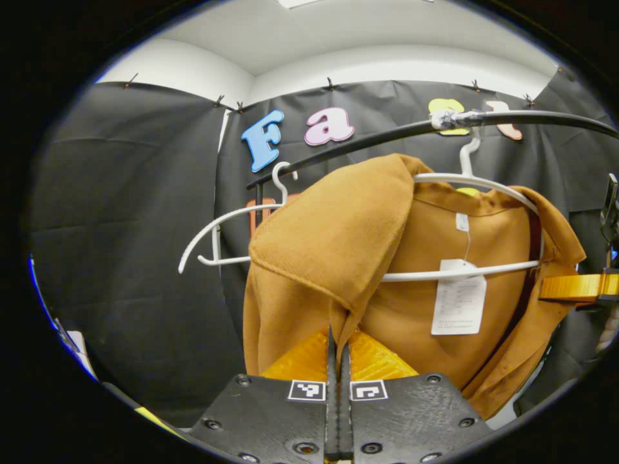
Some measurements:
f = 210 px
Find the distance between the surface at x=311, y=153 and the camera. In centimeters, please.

Approximately 76.9 centimeters

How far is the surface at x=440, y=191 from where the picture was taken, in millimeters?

Approximately 158 millimeters

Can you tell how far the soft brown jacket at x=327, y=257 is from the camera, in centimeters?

Approximately 10.6 centimeters

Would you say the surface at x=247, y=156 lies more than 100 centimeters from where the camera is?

No

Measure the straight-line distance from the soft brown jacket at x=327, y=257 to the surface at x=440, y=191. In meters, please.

Approximately 0.134 meters

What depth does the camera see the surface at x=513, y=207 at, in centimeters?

Approximately 13.4 centimeters

